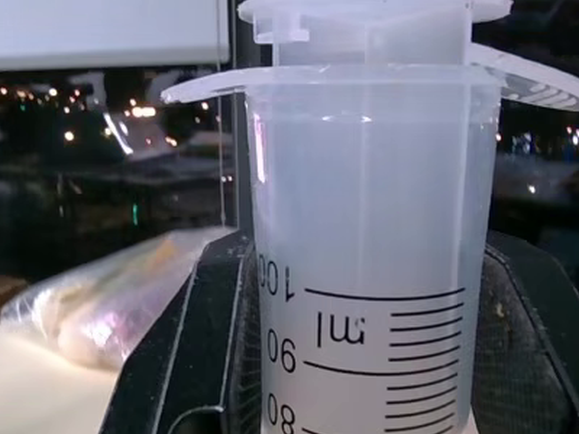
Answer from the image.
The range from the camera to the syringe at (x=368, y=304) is 7.4 cm.
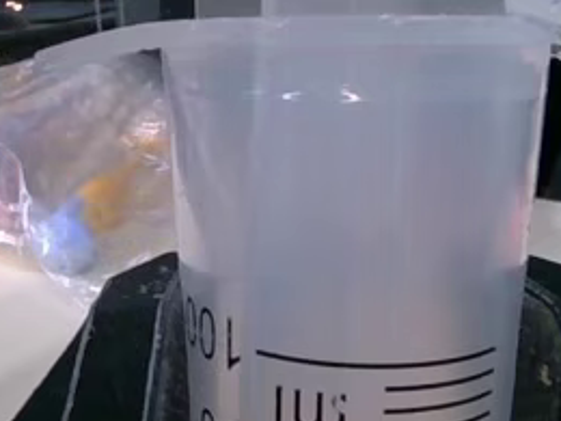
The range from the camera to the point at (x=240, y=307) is 7.6 cm.
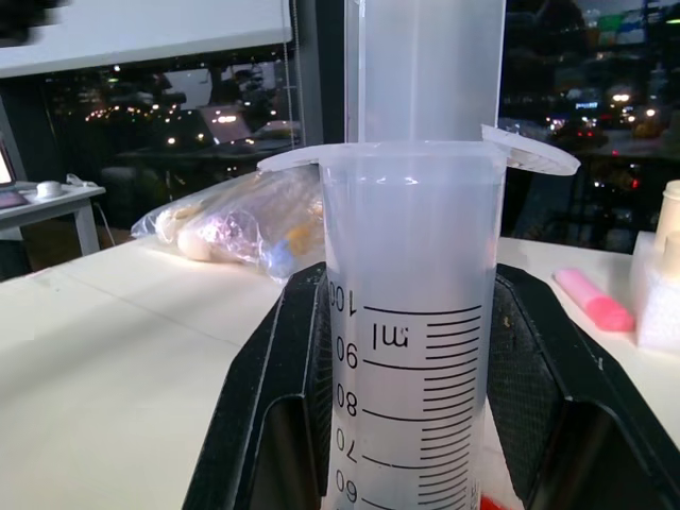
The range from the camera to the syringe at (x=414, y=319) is 7.3 cm.
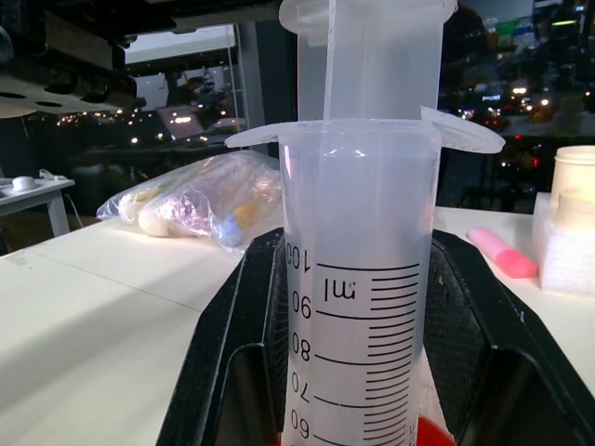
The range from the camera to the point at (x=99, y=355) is 31.0 cm.
